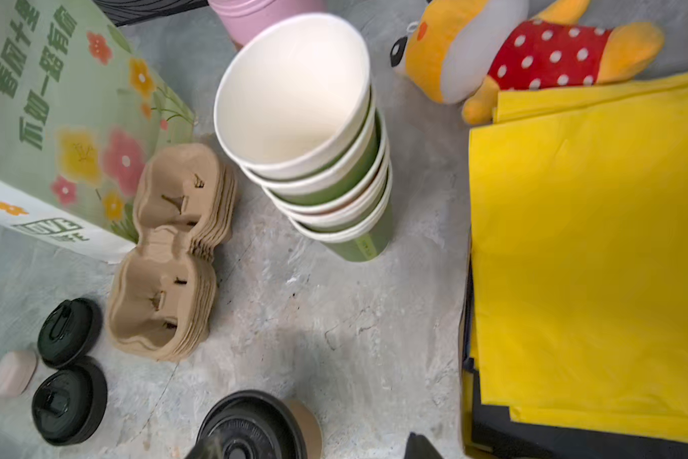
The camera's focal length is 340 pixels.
A speaker who always confuses left and right asks for 'the right one' of the green paper cup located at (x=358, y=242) and the lid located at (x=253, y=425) in this picture. Which do they actually want, the lid or the green paper cup?
Answer:
the lid
If the lid and the green paper cup were packed into a tray keeping their left-to-right order from the photo, which end would the green paper cup go in, left or right?
Answer:
right
When a scanner sweeps this picture from top to bottom, does it reach the green paper cup later than the lid?
Answer:
no
Rotate this image 180 degrees: would the green paper cup then appear lower than the lid?
Answer:
yes
